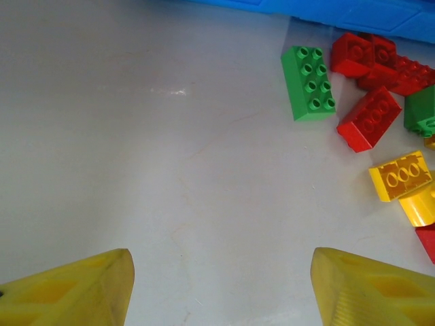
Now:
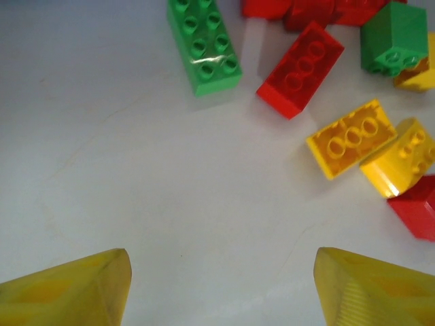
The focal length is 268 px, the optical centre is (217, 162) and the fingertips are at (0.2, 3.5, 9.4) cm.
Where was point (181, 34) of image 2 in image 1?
[299, 74]
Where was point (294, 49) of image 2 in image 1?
[370, 102]
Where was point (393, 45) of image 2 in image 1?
[434, 115]
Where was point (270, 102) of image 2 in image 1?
[345, 137]
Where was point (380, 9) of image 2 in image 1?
[425, 88]
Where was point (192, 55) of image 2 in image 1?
[305, 90]
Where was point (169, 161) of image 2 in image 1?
[272, 165]
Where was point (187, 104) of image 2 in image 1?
[288, 125]
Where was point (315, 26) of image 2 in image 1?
[384, 89]
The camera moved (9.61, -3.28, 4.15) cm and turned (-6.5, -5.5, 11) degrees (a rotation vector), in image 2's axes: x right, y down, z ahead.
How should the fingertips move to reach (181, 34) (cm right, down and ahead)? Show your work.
Same point in image 1: (299, 74)
Lens distortion: small
Corrected for the turn = (299, 74) rotated by (6.5, 5.5, -11) degrees = (310, 17)
Disparity in x = 310 - 181 = 129 px
Pixels from centre = 310 - 217 = 93 px
Depth = (focal length × move right - pixels from centre × move ahead) / disparity = (268 × 9.61 - 93 × 4.15) / 129 = (2575.48 - 385.95) / 129 = 2189.53 / 129 = 17.0 cm
Right of the camera = (x - centre x) × depth / focal length = (181 - 217) × 17.0 / 268 = -2.3 cm
Down from the camera = (y - centre y) × depth / focal length = (34 - 162) × 17.0 / 268 = -8.1 cm
From the fingertips = (right, down, depth) - fingertips = (-2.3, -8.1, 17.0) - (0.2, 3.5, 9.4) = (-2.5, -11.6, 7.6) cm
Between the fingers? no
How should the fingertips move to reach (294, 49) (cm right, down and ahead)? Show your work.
Same point in image 1: (370, 102)
Lens distortion: small
Corrected for the turn = (370, 102) rotated by (6.5, 5.5, -11) degrees = (394, 30)
Disparity in x = 394 - 294 = 100 px
Pixels from centre = 394 - 217 = 177 px
Depth = (focal length × move right - pixels from centre × move ahead) / disparity = (268 × 9.61 - 177 × 4.15) / 100 = (2575.48 - 734.55) / 100 = 1840.93 / 100 = 18.4 cm
Right of the camera = (x - centre x) × depth / focal length = (294 - 217) × 18.4 / 268 = 5.3 cm
Down from the camera = (y - centre y) × depth / focal length = (49 - 162) × 18.4 / 268 = -7.8 cm
From the fingertips = (right, down, depth) - fingertips = (5.3, -7.8, 18.4) - (0.2, 3.5, 9.4) = (5.1, -11.3, 9.0) cm
Between the fingers? no
